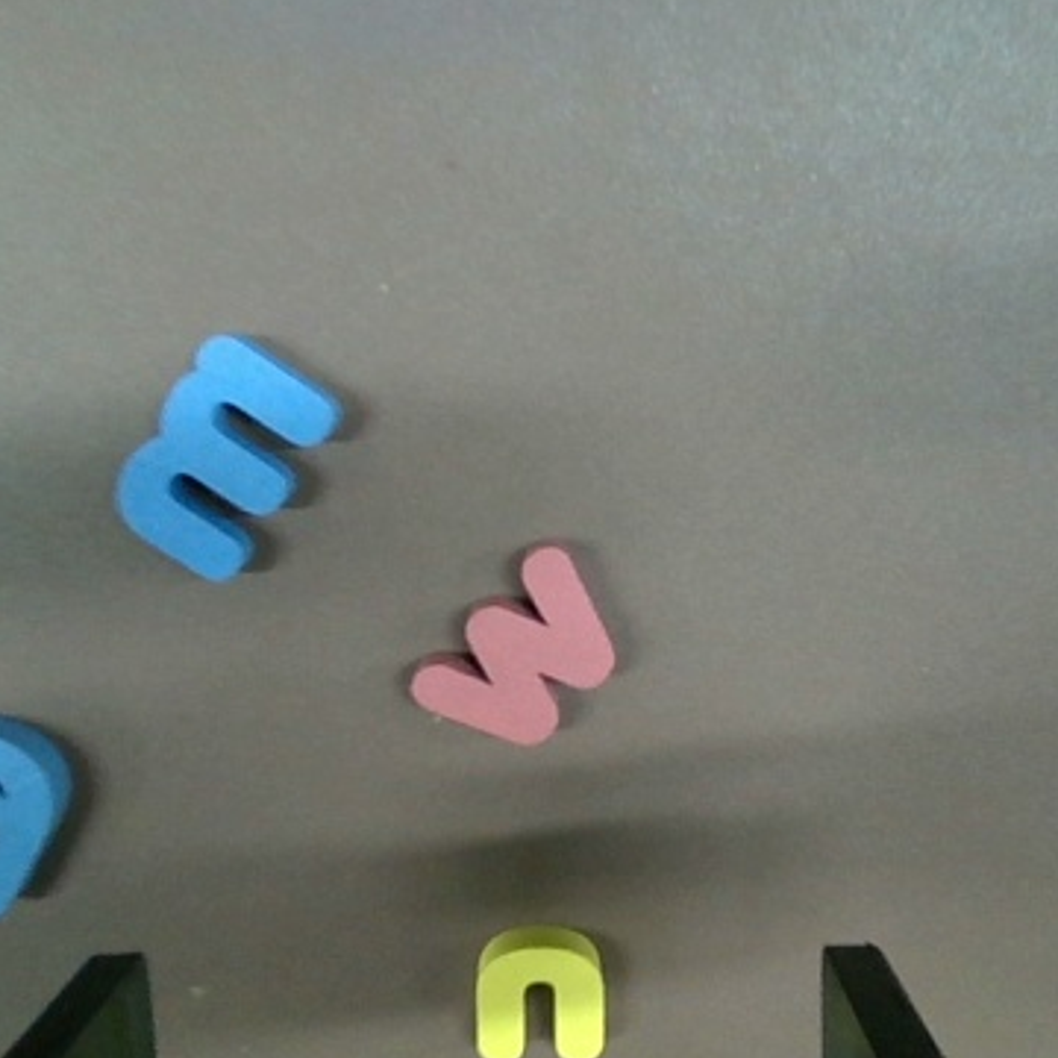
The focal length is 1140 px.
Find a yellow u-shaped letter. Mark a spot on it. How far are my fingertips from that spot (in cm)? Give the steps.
Where the fingertips would meet: at (489, 965), depth ≈ 16.4 cm
Yellow u-shaped letter: at (521, 959), depth ≈ 20.6 cm
Ahead = object depth - fingertip depth = 20.6 - 16.4 = 4.2 cm
Right of the fingertips ≈ 0.3 cm
Down from the fingertips ≈ 1.4 cm
Straight-line distance = √(ahead² + right² + down²) = √(4.2² + 0.3² + 1.4²) = 4.4 cm
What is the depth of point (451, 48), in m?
0.181
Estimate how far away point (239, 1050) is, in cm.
21.6
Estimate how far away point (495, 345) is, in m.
0.191
